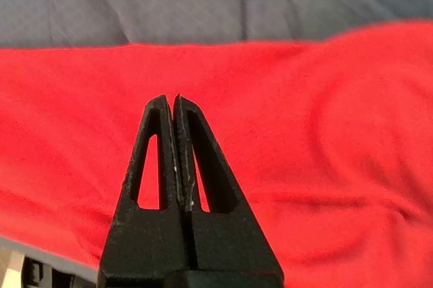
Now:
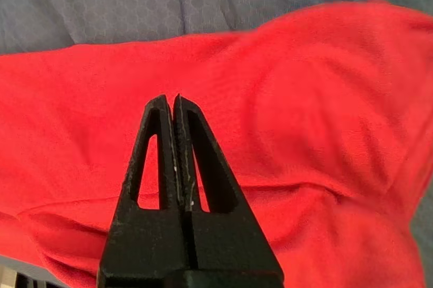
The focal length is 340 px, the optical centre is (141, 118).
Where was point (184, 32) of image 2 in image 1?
[244, 38]
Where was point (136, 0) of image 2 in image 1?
[195, 3]
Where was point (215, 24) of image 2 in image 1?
[277, 32]
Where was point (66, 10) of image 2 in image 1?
[120, 7]
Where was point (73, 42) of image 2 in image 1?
[127, 41]
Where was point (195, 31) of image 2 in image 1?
[256, 38]
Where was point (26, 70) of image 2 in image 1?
[74, 66]
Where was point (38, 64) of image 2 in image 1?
[87, 61]
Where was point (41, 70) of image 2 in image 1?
[90, 67]
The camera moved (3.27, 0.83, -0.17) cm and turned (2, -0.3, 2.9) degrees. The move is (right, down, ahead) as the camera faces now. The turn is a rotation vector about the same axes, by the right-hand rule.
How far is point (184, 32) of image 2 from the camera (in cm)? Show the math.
Match in image 1: (244, 38)
Lens distortion: small
Corrected for the turn = (244, 38) rotated by (-2, 0.3, -2.9) degrees = (241, 45)
Disparity in x = 241 − 184 = 57 px
Pixels from centre = 241 − 141 = 100 px
Depth = (focal length × move right − pixels from centre × move ahead) / disparity = (340 × 3.27 − 100 × (-0.17)) / 57 = (1111.8 − (-17)) / 57 = 1128.8 / 57 = 19.8 cm
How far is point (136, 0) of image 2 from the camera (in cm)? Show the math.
Match in image 1: (195, 3)
Lens distortion: small
Corrected for the turn = (195, 3) rotated by (-2, 0.3, -2.9) degrees = (191, 13)
Disparity in x = 191 − 136 = 55 px
Pixels from centre = 191 − 141 = 50 px
Depth = (focal length × move right − pixels from centre × move ahead) / disparity = (340 × 3.27 − 50 × (-0.17)) / 55 = (1111.8 − (-8.5)) / 55 = 1120.3 / 55 = 20.4 cm
